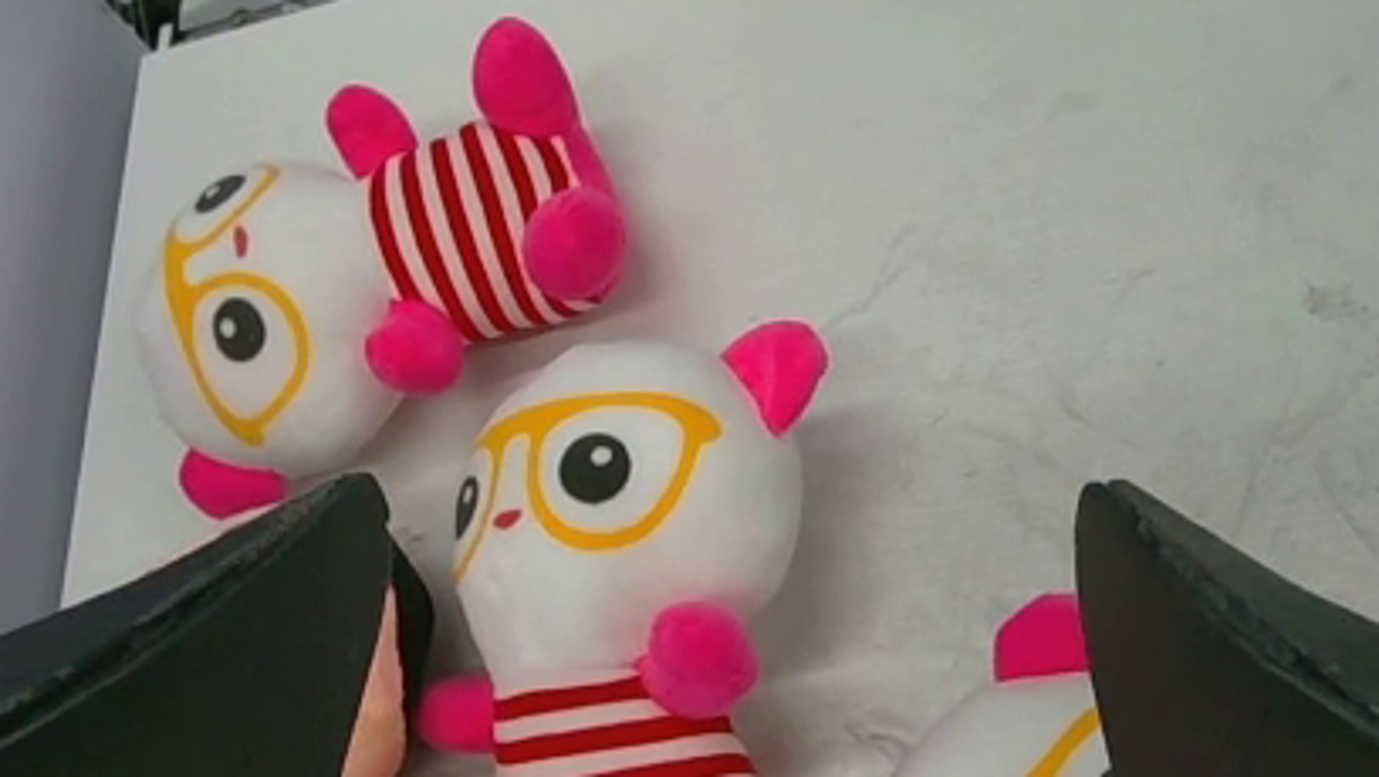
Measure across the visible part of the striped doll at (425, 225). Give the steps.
Physical span ≈ 17.8 cm
Edge pixels: (160, 397), (584, 124)
Span in the image = √((584 - 160)² + (397 - 124)²) = 504 px
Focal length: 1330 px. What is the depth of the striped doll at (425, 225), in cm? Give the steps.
Distance from the camera = focal length · physical span / span in the image = 1330 · 17.8 / 504 = 47.0 cm
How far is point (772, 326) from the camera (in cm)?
40.0
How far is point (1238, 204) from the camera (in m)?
0.458
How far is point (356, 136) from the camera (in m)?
0.489
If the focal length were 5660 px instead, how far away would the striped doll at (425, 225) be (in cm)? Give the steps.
Distance from the camera = focal length · physical span / span in the image = 5660 · 17.8 / 504 = 199.9 cm
